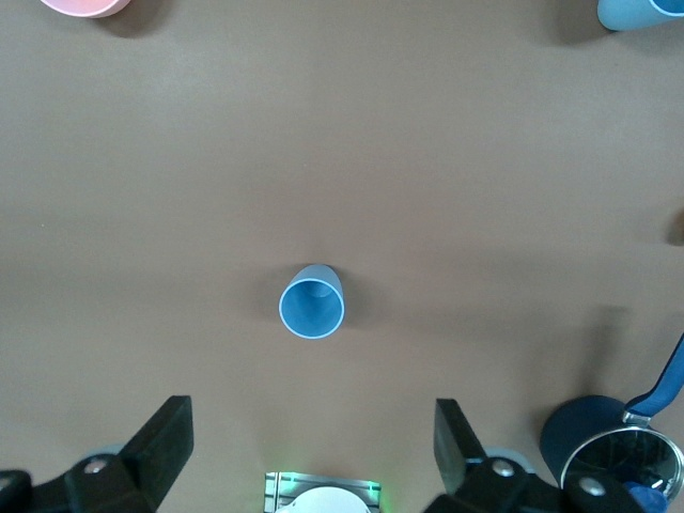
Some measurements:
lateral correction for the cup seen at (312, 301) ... left
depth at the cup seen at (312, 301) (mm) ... 580
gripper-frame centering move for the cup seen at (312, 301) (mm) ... 30 to the left, 50 down
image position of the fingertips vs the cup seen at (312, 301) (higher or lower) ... lower
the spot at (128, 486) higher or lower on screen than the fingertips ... lower
